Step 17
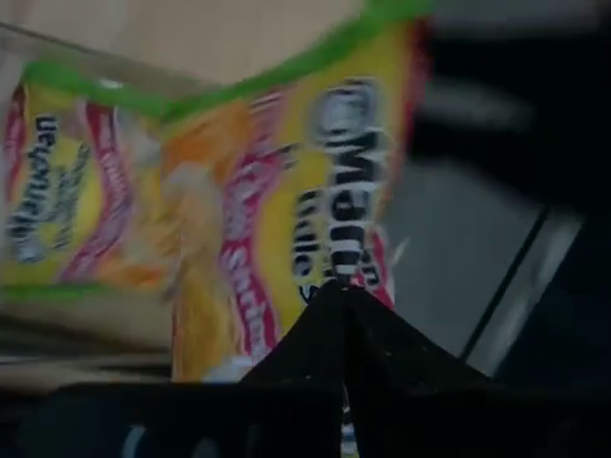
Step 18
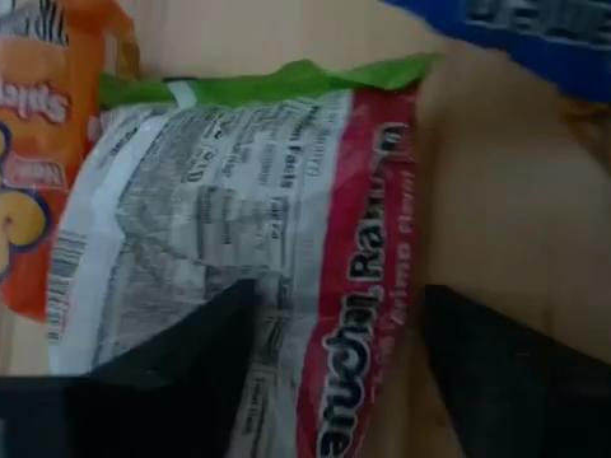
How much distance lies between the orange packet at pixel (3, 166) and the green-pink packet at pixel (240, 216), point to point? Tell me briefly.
Roughly 9.0 cm in a straight line.
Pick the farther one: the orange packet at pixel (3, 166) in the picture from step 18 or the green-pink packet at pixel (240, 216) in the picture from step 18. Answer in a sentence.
The orange packet is farther.
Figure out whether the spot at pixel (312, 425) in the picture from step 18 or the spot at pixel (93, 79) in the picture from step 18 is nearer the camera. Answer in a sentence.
The spot at pixel (312, 425) in the picture from step 18 is nearer the lens.
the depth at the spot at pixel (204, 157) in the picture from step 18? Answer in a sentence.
It's 10.5 cm away.
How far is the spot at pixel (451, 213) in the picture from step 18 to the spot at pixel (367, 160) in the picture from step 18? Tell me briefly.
Estimated: 3.2 cm.
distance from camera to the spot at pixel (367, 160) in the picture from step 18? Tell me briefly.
About 9.2 cm from the camera.
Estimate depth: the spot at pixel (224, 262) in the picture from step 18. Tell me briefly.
Roughly 9.8 cm.
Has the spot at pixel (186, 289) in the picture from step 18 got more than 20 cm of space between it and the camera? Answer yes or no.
no
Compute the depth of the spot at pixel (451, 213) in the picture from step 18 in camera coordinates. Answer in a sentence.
That's 10.9 cm.
